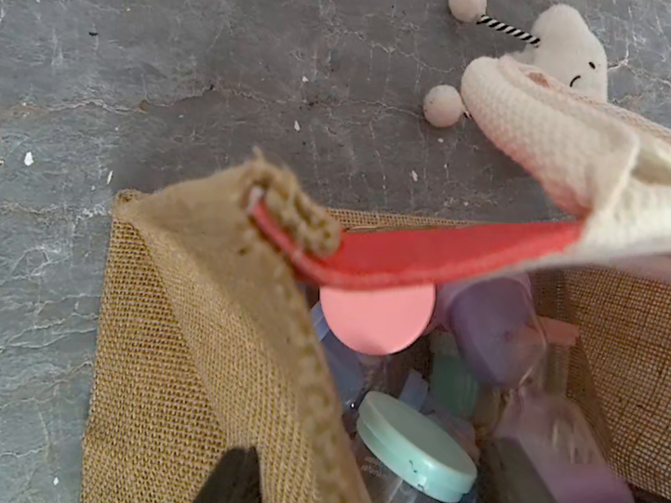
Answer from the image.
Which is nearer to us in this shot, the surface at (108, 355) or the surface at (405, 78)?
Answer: the surface at (108, 355)
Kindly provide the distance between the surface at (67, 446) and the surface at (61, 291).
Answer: 2.3 inches
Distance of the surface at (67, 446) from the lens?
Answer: 11.1 inches
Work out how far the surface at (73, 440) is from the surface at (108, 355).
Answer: 1.6 inches
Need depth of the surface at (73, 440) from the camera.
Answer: 11.1 inches
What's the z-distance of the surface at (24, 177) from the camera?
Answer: 10.8 inches
